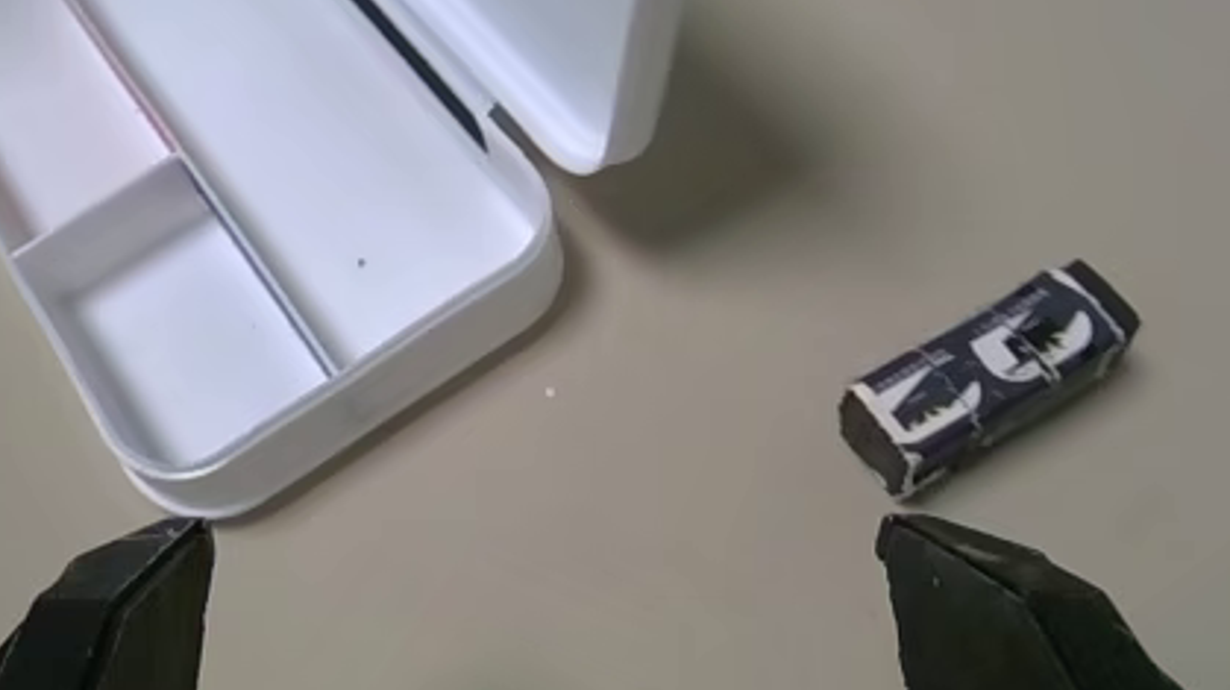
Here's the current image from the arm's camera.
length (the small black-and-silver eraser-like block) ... 5 centimetres
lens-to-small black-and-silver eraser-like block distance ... 17 centimetres
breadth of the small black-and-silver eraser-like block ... 2 centimetres
